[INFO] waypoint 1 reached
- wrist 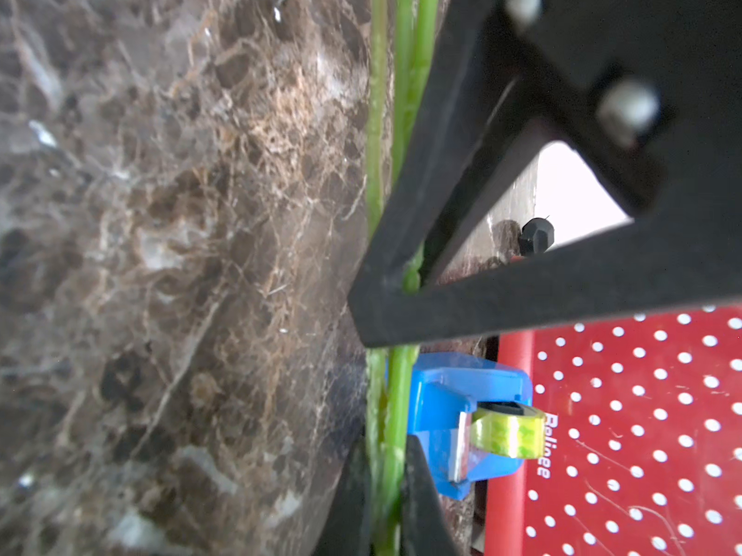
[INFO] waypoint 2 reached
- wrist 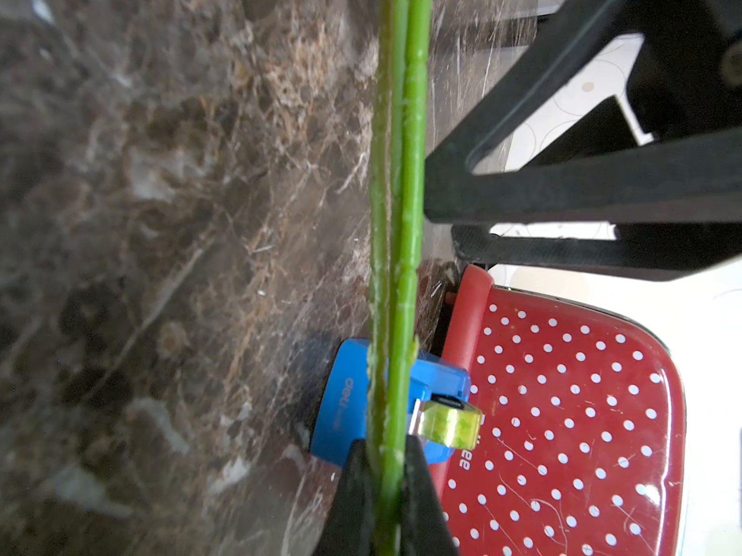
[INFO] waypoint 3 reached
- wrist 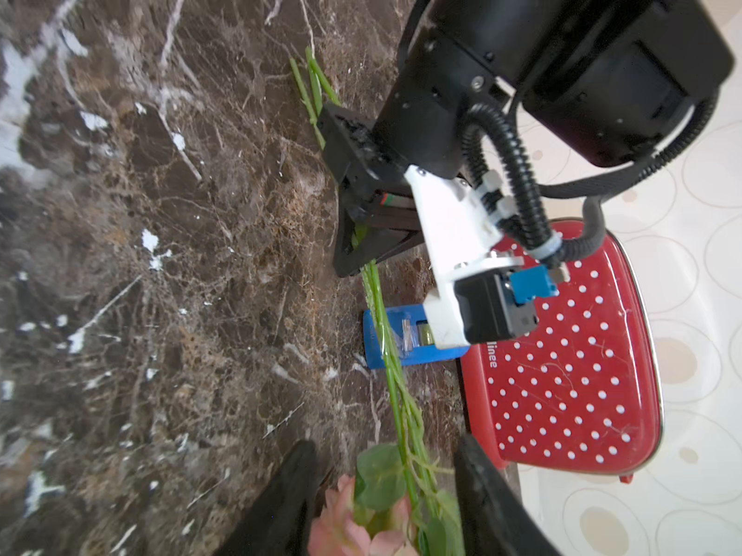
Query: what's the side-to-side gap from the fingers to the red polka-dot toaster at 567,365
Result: right by 18.2 cm
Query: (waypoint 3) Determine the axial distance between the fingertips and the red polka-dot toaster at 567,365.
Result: 18.2 cm
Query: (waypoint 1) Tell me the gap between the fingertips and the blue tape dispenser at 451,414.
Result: 4.2 cm
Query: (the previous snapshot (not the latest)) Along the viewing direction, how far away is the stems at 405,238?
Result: 7.6 cm
